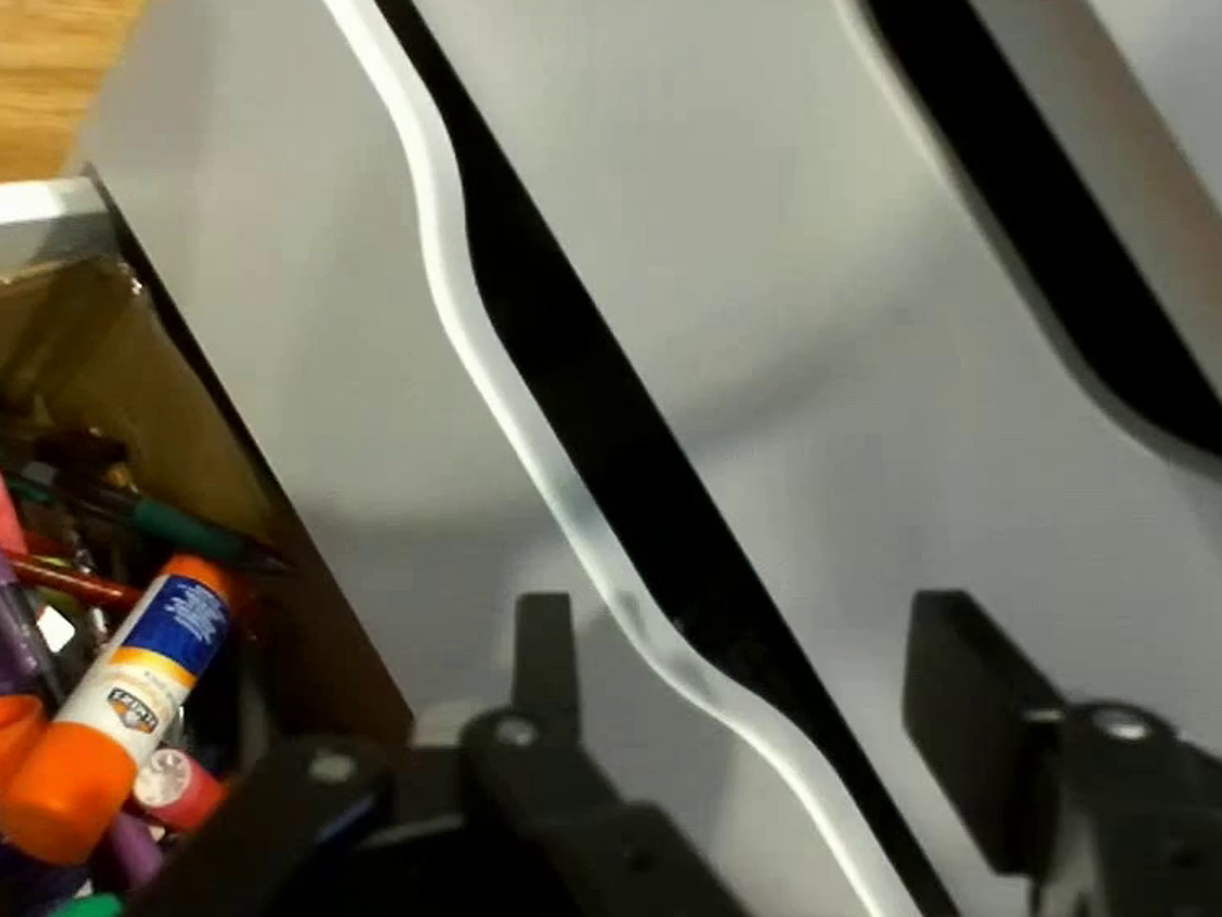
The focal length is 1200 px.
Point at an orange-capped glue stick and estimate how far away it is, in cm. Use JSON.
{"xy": [64, 797], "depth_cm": 30.1}
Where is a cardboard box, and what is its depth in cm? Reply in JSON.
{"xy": [79, 348], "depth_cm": 38.6}
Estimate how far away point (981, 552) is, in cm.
24.6
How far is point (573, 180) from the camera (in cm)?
27.9
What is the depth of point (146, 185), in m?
0.331
